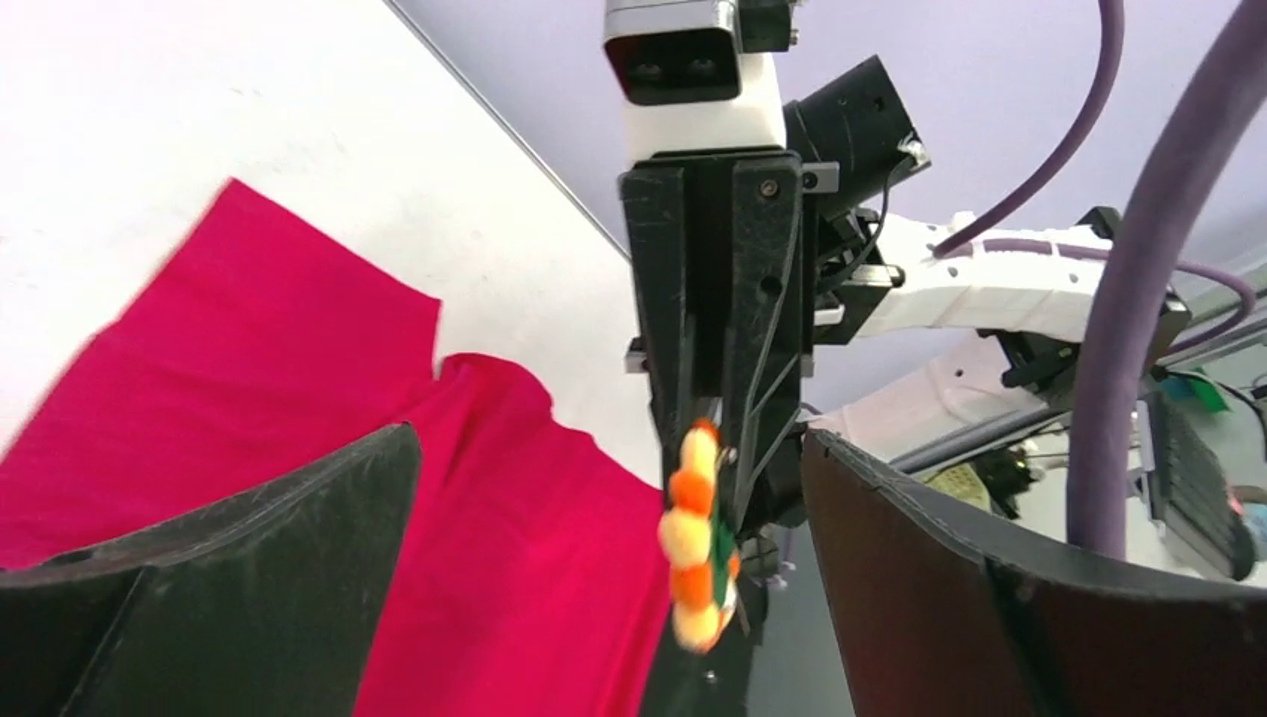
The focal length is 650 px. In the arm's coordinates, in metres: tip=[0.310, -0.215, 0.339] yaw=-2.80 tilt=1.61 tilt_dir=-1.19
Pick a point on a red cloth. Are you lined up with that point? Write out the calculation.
Red cloth: at (262, 359)
Where the gripper would land if it went straight down: (205, 706)
Gap right in the picture ≈ -0.054 m, ignoring height (the point only appears right of the landing spot because of the viewpoint)
Gap up in the picture ≈ 0.207 m
Picture right, in the arm's axes = (cos(yaw), sin(yaw)) = (cos(-2.80), sin(-2.80)) = (-0.942, -0.335)
Picture up, in the arm's axes = (-sin(yaw), cos(yaw)) = (0.335, -0.942)
Move = gap right × picture right + gap up × picture up = -0.054 × (-0.942, -0.335) + 0.207 × (0.335, -0.942) = (0.120, -0.177) m
Target = tip + move = (0.310, -0.215) + (0.120, -0.177) = (0.430, -0.392) m
Distance to move = √(0.120² + (-0.177)²) = 0.214 m
Lined up (within 0.02 m)? 0.214 ≥ 0.02, so no
